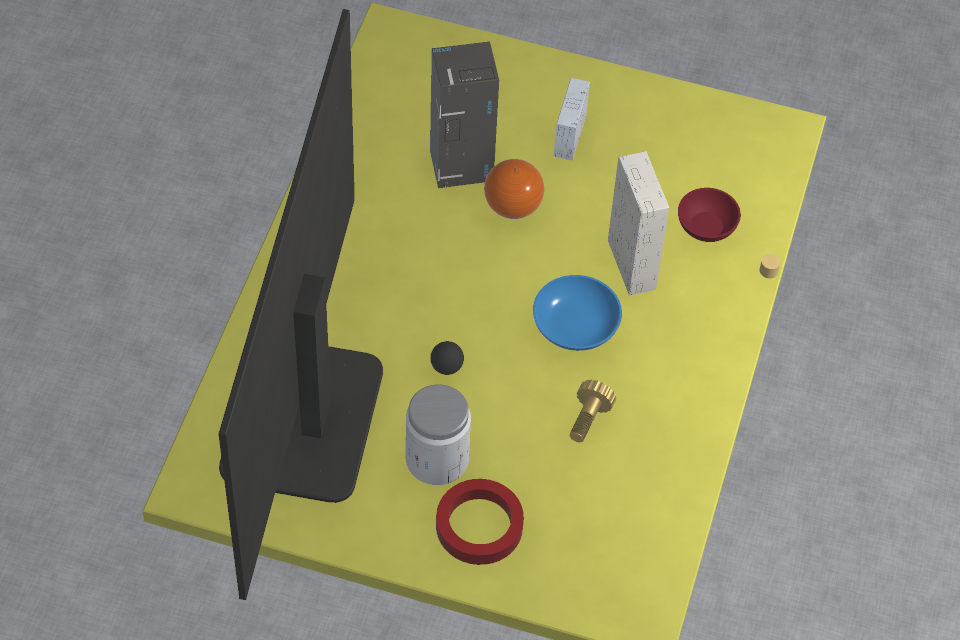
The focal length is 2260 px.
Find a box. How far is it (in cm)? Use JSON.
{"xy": [463, 113], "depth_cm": 292.6}
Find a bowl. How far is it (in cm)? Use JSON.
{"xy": [709, 214], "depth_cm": 303.2}
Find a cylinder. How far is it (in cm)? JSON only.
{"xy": [770, 266], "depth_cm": 296.5}
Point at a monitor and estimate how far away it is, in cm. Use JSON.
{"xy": [285, 359], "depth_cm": 260.0}
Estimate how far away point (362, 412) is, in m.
2.833
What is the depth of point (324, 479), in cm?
277.7
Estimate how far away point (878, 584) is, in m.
3.558
